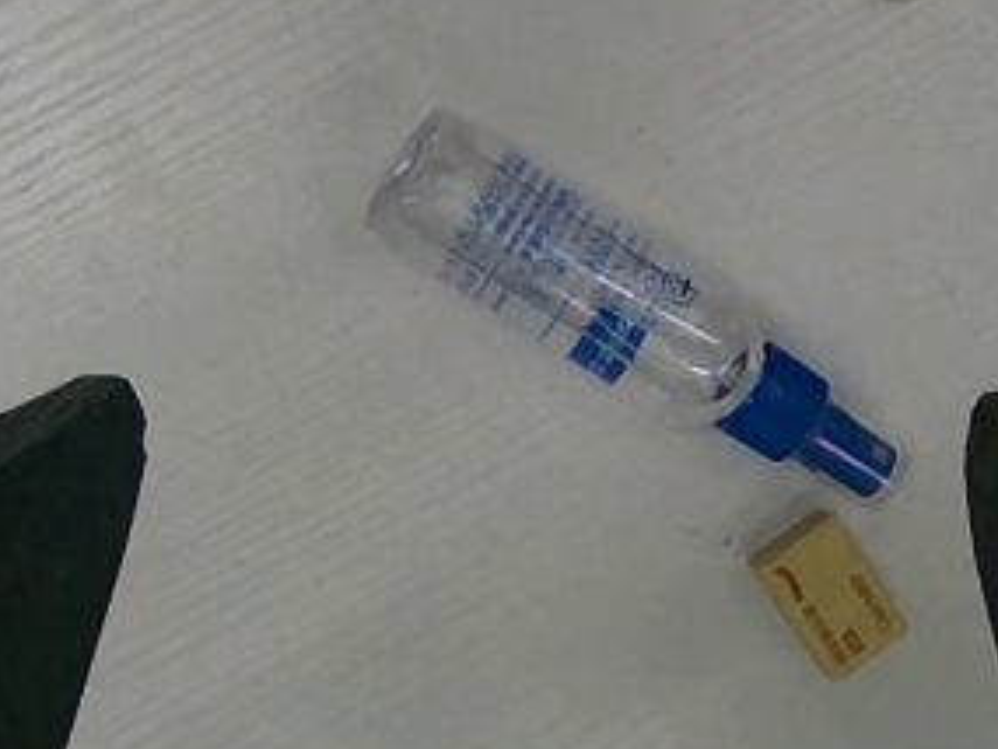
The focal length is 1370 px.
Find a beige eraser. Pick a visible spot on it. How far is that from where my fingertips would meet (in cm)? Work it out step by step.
Where the fingertips would meet: pixel (544, 412), depth ≈ 14.9 cm
Beige eraser: pixel (814, 568), depth ≈ 30.8 cm
Ahead = object depth − fingertip depth = 30.8 − 14.9 = 15.9 cm
Right of the fingertips ≈ 5.5 cm
Down from the fingertips ≈ 5.3 cm
Total distance = √(ahead² + right² + down²) = √(15.9² + 5.5² + 5.3²) = 17.6 cm
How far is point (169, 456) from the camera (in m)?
0.302
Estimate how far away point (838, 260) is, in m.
0.324
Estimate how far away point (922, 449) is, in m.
0.324
